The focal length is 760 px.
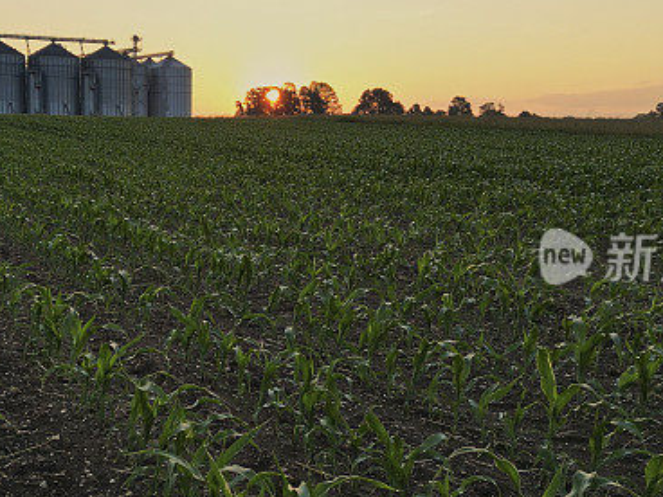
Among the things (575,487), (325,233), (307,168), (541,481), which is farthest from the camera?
(307,168)

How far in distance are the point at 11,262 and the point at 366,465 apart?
7059 mm

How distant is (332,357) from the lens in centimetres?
677

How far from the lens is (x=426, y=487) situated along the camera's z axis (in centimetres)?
463

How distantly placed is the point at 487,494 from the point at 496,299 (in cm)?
435

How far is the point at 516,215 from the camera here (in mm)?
14379

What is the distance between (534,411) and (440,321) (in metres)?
1.62

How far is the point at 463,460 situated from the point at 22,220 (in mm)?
9328

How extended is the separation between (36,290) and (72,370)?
3201mm

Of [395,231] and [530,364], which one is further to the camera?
[395,231]

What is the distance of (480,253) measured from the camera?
34.3 ft

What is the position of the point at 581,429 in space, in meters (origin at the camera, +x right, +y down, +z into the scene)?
(1.74, 1.29, 5.72)

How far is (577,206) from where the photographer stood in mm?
15665

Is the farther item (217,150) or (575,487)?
(217,150)

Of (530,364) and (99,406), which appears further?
(530,364)

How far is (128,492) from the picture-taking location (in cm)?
436

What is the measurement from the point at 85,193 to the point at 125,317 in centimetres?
960

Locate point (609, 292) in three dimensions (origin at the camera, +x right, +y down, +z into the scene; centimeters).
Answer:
(306, 50, 908)

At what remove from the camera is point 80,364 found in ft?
19.5

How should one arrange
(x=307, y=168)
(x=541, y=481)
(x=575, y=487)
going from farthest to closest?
1. (x=307, y=168)
2. (x=541, y=481)
3. (x=575, y=487)

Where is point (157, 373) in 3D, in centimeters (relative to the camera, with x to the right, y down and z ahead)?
(-132, 95, 564)

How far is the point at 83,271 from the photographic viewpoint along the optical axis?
872 cm

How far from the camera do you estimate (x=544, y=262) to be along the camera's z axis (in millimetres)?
11141
